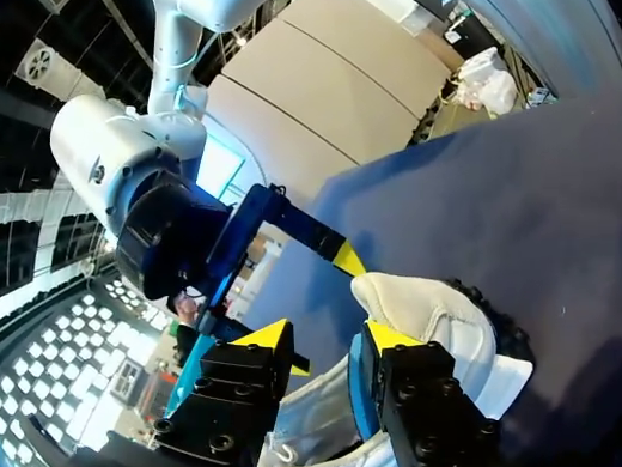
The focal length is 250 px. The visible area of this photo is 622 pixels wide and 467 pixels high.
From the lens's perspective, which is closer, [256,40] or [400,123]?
[256,40]

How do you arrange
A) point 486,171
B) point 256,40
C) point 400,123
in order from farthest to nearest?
point 400,123, point 256,40, point 486,171

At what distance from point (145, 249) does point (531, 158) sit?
31.7 centimetres

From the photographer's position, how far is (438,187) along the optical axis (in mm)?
305

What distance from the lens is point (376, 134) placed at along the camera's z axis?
7.108 feet

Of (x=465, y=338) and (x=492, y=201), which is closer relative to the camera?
(x=465, y=338)

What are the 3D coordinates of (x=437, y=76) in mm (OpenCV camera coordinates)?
(1352, -1718, 2114)

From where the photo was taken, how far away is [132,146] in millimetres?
163

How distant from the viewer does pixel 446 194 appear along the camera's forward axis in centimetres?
28.2

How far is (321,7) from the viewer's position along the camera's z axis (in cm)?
177.6

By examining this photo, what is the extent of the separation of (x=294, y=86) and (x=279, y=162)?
2.279 feet

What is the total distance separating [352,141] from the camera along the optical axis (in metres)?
2.13

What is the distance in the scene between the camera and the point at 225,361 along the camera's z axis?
7.8 cm

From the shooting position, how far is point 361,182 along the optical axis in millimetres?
599

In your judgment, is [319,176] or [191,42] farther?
[319,176]

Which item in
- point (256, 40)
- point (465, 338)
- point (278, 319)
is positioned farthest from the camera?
point (256, 40)

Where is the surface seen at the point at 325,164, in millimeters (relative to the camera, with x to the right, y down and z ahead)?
(126, -594, 2130)

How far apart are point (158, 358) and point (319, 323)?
470.6 cm

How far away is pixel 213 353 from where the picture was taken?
0.266 ft

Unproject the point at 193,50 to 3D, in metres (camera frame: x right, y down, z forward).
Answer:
(-0.257, -0.377, 0.386)

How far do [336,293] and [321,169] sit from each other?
1851mm

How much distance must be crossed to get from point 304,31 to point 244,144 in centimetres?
125.0

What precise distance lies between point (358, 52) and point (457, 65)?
3.669ft
